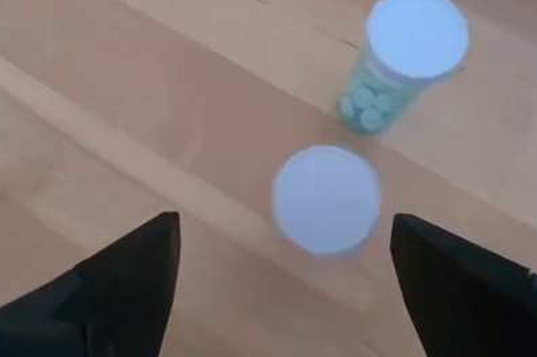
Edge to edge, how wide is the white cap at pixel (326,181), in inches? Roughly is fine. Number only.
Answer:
1
